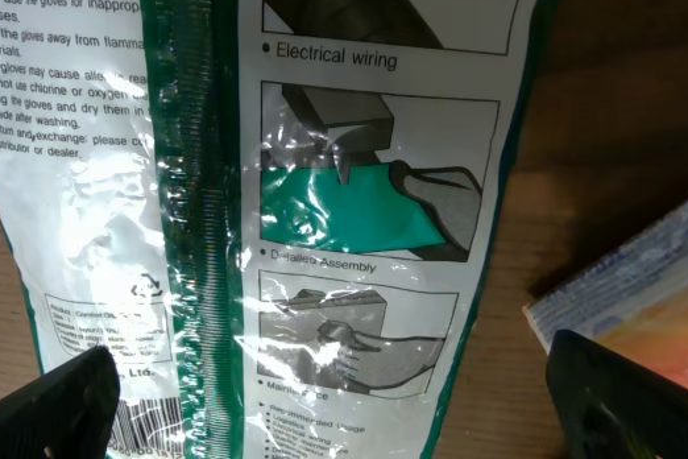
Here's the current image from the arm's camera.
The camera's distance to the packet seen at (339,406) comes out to 0.128 m.
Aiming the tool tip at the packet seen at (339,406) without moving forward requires 0.005 m to the right and 0.034 m down.
